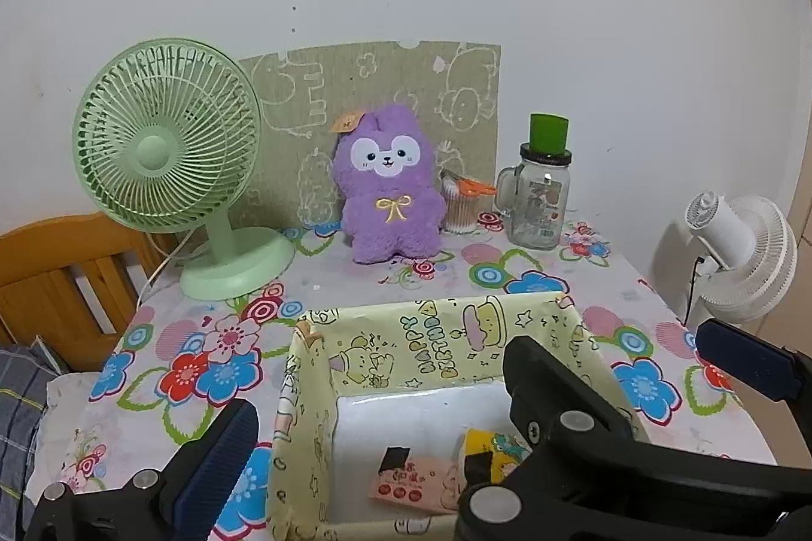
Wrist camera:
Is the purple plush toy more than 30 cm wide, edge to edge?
no
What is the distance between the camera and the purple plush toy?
approx. 44.5 cm
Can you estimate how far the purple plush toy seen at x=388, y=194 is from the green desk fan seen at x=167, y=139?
approx. 26.9 cm
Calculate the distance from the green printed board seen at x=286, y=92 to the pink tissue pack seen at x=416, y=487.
approx. 51.6 cm
